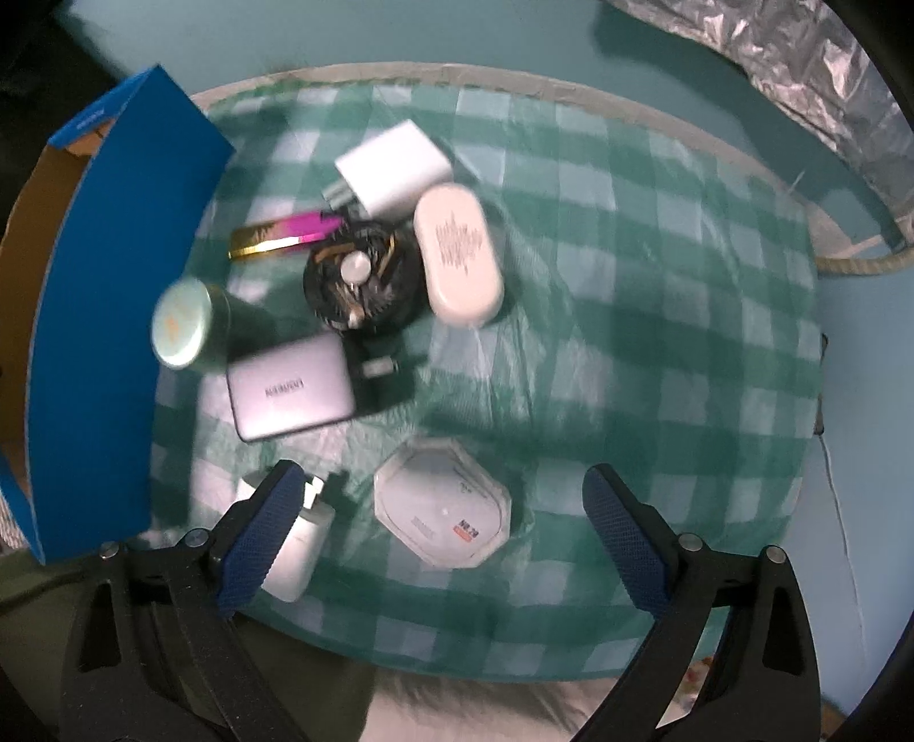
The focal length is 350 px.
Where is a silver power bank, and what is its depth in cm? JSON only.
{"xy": [289, 394], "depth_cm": 14.2}
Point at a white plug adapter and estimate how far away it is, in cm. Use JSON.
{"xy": [306, 537], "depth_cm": 14.5}
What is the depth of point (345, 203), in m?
0.18
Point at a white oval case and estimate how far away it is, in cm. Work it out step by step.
Location: (460, 254)
Endpoints: (423, 263), (494, 248)
Span in pixels = √((494 − 423)² + (263 − 248)²) = 73 px
True span ≈ 3.3 cm
Depth = focal length × true span ÷ span in pixels = 350 × 3.3 ÷ 73 = 15.8 cm
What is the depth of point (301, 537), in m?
0.14
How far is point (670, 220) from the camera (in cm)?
17.2
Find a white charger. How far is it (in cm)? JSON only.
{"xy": [395, 166], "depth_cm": 15.9}
